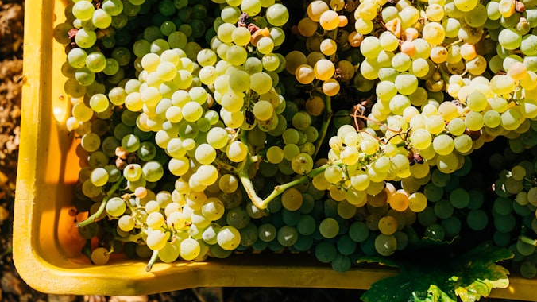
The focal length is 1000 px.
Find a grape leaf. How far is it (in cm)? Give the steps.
Position in the image: (437, 283)
Endpoints: (364, 300), (511, 256)
Apparent span = sqrt((511 - 364)^2 + (300 - 256)^2) = 153 px
Actual span: about 10.7 cm
Depth = focal length * actual span / apparent span = 1000 * 10.7 / 153 = 69.9 cm
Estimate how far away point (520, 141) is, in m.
0.700
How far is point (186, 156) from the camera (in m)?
0.680
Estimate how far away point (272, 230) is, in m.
0.695
